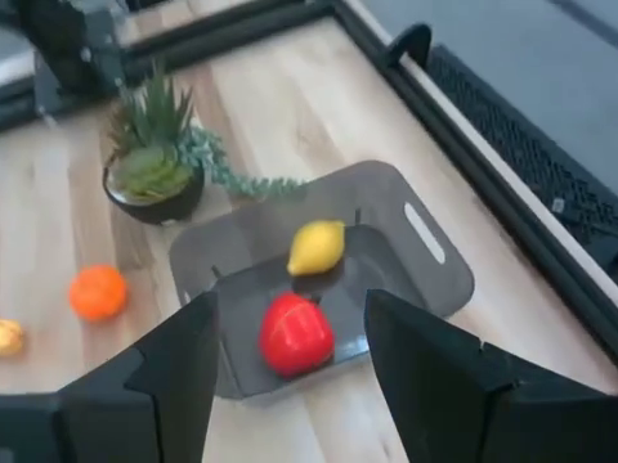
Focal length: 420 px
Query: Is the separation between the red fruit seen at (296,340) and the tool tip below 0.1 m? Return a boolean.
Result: false
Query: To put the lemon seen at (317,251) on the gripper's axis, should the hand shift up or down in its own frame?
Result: down
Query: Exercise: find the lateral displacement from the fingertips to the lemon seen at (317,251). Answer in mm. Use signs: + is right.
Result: 43
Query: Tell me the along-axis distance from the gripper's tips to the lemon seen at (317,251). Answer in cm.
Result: 23.1
